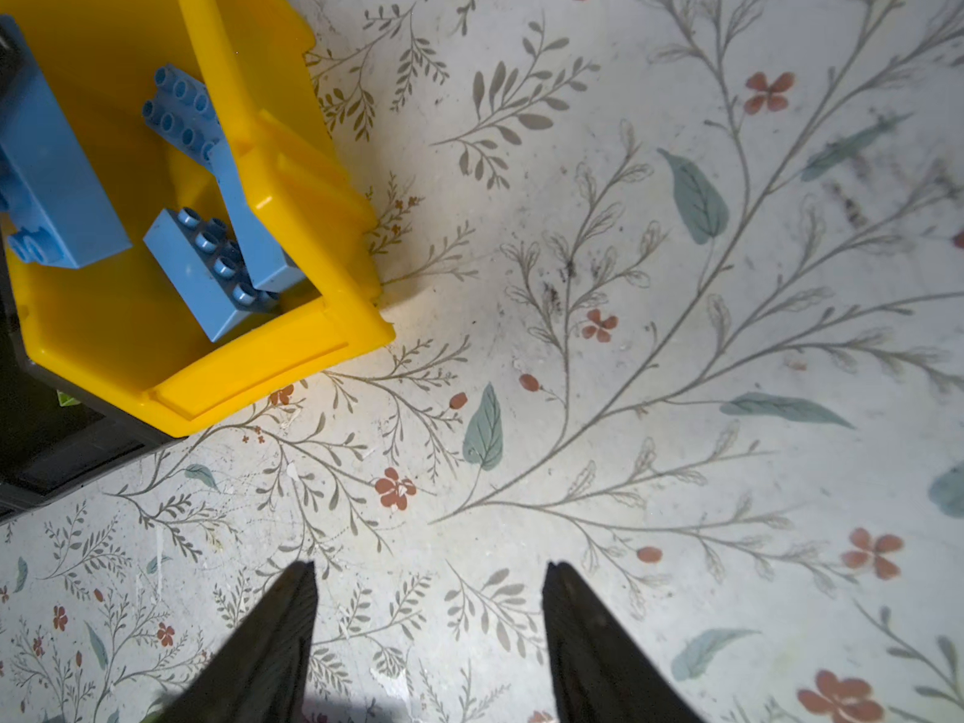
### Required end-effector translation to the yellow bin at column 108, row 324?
Left: 13.9 cm, then up: 1.8 cm, then forward: 9.8 cm

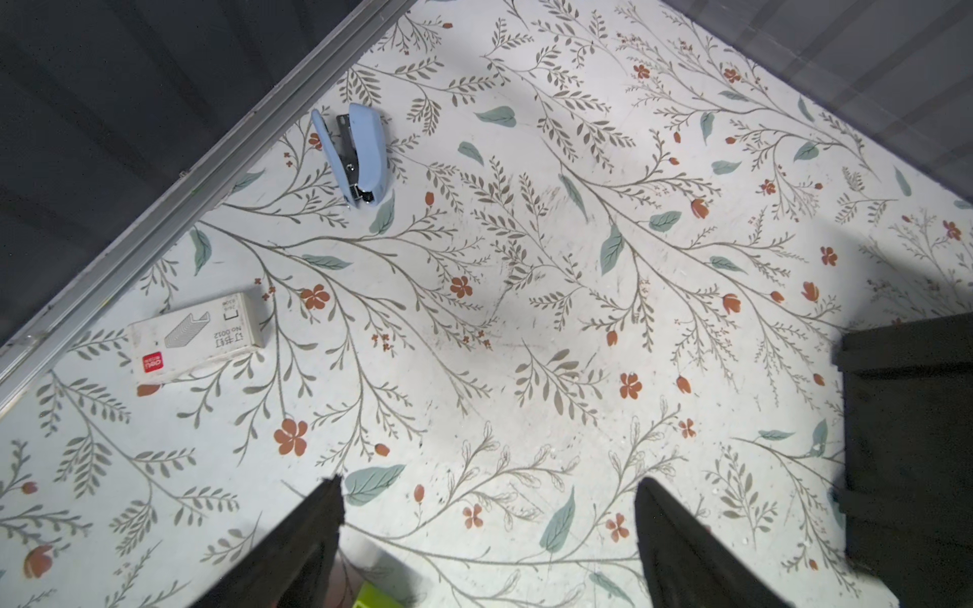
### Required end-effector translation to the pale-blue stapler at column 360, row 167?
Left: 7.7 cm, then up: 6.3 cm, then forward: 16.0 cm

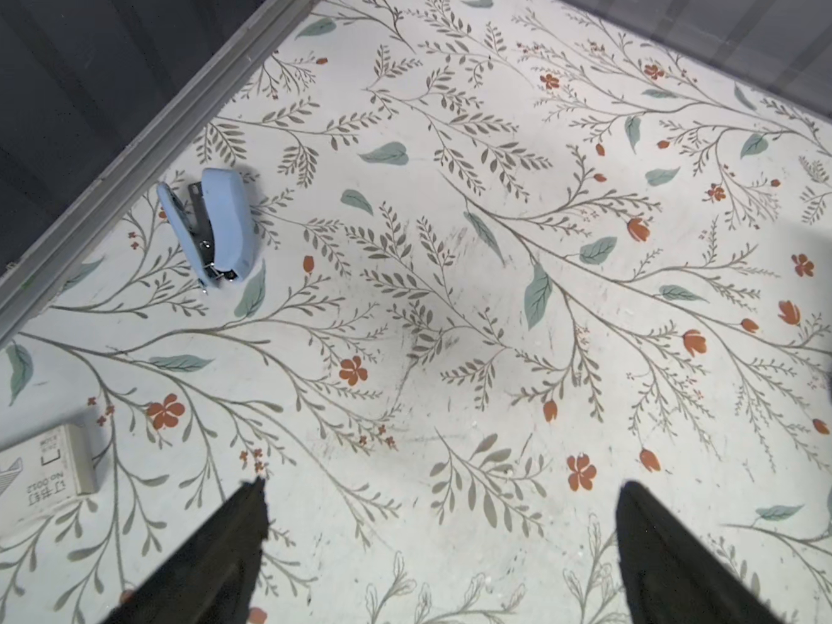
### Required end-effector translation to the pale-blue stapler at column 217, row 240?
Left: 11.2 cm, then up: 0.0 cm, then forward: 13.7 cm

